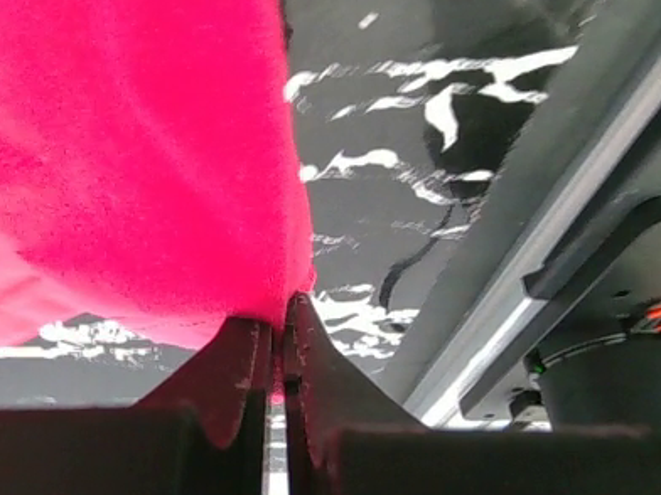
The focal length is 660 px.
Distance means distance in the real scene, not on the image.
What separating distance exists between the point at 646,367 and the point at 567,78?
0.472 feet

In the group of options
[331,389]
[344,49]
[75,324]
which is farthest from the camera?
[75,324]

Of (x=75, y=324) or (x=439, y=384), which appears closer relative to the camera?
(x=75, y=324)

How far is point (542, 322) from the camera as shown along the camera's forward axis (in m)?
0.285

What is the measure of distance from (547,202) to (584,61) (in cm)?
6.7

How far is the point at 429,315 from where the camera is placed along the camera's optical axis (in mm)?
300

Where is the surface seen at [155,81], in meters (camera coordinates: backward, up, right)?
(-0.137, 0.036, -0.037)

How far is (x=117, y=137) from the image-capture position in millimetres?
147

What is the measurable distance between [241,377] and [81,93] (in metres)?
0.084

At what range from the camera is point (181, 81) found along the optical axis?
138 millimetres

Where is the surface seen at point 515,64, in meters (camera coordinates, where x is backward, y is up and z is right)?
(-0.165, 0.046, 0.046)

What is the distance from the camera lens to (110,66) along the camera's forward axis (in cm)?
13.5

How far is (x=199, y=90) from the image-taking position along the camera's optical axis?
139 millimetres

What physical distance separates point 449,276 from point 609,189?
0.074 metres

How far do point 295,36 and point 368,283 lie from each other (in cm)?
12.4

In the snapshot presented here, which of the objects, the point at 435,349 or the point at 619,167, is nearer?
the point at 619,167

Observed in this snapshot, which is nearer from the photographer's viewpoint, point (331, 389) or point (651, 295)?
point (331, 389)

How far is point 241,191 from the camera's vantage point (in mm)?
149

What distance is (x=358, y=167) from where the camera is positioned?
0.193 metres

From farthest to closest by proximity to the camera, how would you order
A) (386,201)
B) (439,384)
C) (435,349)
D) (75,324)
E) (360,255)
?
(439,384)
(435,349)
(75,324)
(360,255)
(386,201)

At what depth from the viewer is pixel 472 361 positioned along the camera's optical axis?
332 mm

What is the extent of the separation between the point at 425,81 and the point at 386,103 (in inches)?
0.46

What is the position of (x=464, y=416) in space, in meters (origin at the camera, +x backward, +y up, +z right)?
(-0.376, -0.094, 0.074)
